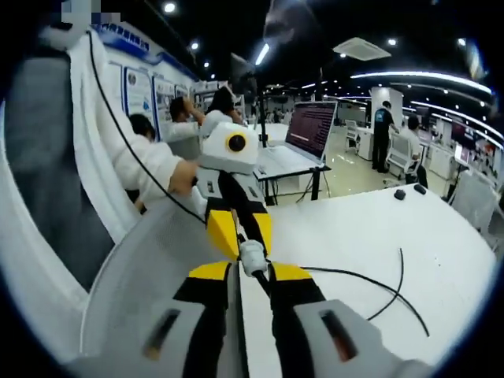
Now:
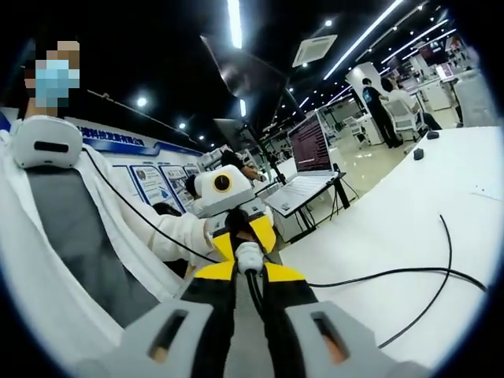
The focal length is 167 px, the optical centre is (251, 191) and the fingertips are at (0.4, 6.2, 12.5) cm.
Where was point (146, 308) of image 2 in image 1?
[98, 246]
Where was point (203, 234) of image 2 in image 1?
[173, 173]
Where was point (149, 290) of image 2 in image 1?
[103, 222]
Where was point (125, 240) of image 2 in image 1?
[92, 153]
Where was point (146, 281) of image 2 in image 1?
[102, 210]
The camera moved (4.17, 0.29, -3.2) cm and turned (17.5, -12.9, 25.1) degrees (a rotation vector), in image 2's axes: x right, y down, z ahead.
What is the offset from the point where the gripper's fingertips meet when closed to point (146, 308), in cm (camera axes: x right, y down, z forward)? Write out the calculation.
Match in image 1: (98, 246)
Lens distortion: too large to triangulate
Estimated depth ≈ 16.3 cm
Right of the camera ≈ -15.6 cm
Down from the camera ≈ 17.5 cm
From the fingertips = (right, down, depth) - fingertips = (-15.6, 17.5, 16.3) - (0.4, 6.2, 12.5) = (-16.0, 11.3, 3.8) cm
Between the fingers? no
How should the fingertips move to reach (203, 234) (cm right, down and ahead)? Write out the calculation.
Match in image 1: (173, 173)
Lens distortion: too large to triangulate
Estimated depth ≈ 32.6 cm
Right of the camera ≈ -10.0 cm
Down from the camera ≈ 8.9 cm
From the fingertips = (right, down, depth) - fingertips = (-10.0, 8.9, 32.6) - (0.4, 6.2, 12.5) = (-10.4, 2.7, 20.1) cm
Between the fingers? no
